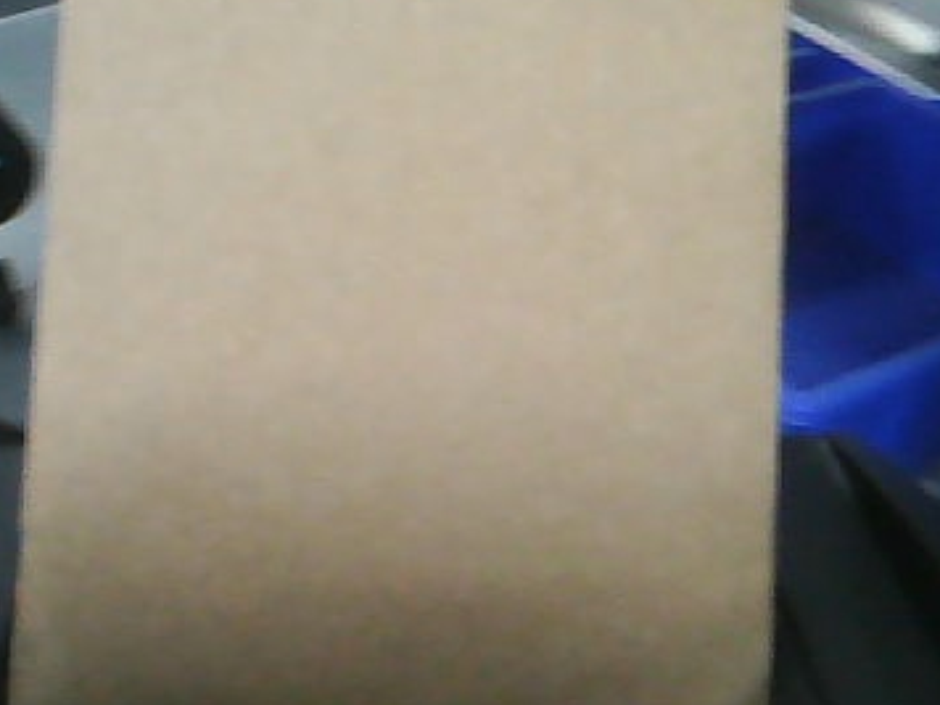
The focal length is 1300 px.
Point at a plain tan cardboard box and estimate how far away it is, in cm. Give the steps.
Pixel: (402, 463)
Endpoints: (55, 204), (778, 224)
Size in pixels = sqrt((778 - 55)**2 + (224 - 204)**2) = 723 px
Real size ~ 4.5 cm
Distance from the camera = focal length * real size / size in pixels = 1300 * 4.5 / 723 = 8.1 cm
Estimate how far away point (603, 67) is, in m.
0.081
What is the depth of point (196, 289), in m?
0.080
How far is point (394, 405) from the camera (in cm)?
8.0
